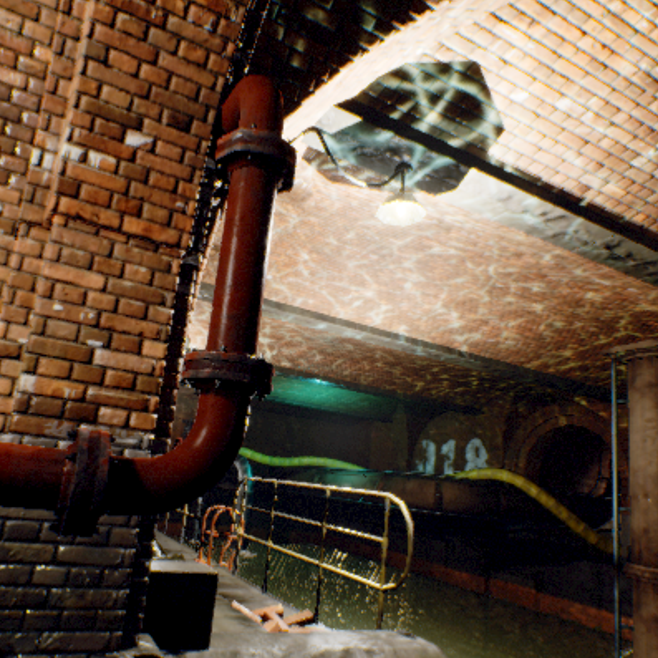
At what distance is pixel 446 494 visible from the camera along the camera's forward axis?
52.0 ft

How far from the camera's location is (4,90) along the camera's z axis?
3003 millimetres

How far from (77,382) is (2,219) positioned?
126 cm

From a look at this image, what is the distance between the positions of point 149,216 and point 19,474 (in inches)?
60.9

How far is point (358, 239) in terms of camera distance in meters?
7.73

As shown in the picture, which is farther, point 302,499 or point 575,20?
point 302,499

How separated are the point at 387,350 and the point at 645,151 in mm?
8472

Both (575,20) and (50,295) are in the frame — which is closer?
(50,295)

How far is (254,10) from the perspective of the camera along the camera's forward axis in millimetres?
3025

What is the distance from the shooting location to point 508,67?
14.5 ft

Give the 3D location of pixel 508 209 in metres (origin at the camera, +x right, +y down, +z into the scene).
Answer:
(1.80, -1.19, 5.77)

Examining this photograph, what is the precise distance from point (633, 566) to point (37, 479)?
11.5 meters

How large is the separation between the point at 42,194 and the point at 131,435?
54.5 inches

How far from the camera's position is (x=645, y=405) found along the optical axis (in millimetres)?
10889

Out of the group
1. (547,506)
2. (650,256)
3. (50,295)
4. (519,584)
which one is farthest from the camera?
(547,506)

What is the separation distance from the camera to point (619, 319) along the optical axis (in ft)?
32.6

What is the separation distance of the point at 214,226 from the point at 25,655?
2689 millimetres

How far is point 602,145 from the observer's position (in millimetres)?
5176

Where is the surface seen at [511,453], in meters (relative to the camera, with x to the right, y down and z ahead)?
(6.06, 4.29, 18.32)

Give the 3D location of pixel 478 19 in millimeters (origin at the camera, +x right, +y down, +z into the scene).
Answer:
(1019, -2157, 4056)

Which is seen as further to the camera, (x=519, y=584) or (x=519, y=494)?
(x=519, y=494)

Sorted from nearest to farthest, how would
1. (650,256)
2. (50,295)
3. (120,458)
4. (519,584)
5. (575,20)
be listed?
(120,458) < (50,295) < (575,20) < (650,256) < (519,584)

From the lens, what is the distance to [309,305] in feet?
31.8
